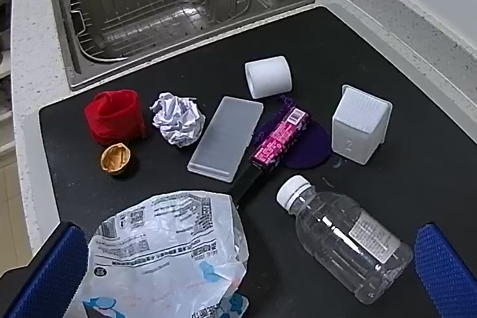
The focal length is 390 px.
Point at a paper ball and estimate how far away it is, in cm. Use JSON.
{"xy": [176, 119], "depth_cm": 40.2}
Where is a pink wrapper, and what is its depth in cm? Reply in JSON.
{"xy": [281, 135], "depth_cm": 39.6}
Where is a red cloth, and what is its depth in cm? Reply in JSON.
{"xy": [114, 116], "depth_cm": 39.2}
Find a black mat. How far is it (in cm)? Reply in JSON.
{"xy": [442, 145], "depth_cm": 41.2}
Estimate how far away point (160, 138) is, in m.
0.434
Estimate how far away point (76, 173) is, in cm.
40.6
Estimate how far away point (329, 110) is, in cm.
45.4
